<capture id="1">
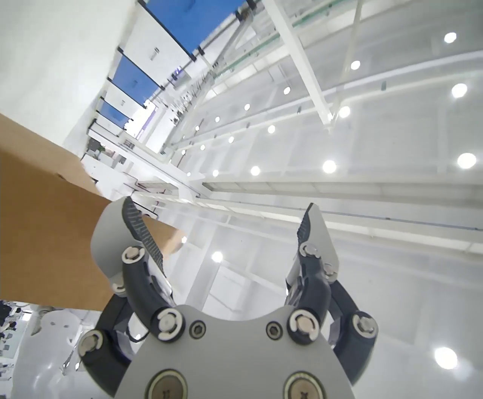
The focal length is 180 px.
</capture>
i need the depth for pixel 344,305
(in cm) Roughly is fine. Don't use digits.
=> Eight centimetres.
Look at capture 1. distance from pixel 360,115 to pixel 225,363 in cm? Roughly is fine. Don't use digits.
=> Five hundred eleven centimetres.
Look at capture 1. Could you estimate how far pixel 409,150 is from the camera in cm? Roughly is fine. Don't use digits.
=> Three hundred twenty-five centimetres.
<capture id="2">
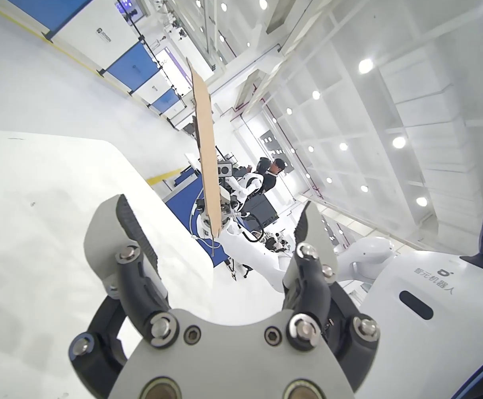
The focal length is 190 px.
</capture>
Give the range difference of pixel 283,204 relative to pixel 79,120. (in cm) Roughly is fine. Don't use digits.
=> Four hundred thirty-five centimetres.
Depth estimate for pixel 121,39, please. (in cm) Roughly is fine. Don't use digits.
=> Three hundred two centimetres.
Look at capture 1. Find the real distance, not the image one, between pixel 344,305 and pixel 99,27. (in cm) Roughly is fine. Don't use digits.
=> Forty-four centimetres.
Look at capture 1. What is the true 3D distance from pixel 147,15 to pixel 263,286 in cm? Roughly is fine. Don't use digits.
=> Six hundred eighty centimetres.
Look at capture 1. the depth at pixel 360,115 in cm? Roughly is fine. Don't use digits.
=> Three hundred eighty-five centimetres.
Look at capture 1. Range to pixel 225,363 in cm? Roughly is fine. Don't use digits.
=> Five centimetres.
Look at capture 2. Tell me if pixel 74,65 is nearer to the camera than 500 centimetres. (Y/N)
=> Y.
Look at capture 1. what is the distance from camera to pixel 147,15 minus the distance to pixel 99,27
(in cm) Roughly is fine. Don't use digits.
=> Two hundred twenty-eight centimetres.
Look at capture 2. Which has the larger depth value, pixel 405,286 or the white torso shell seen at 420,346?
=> Pixel 405,286.
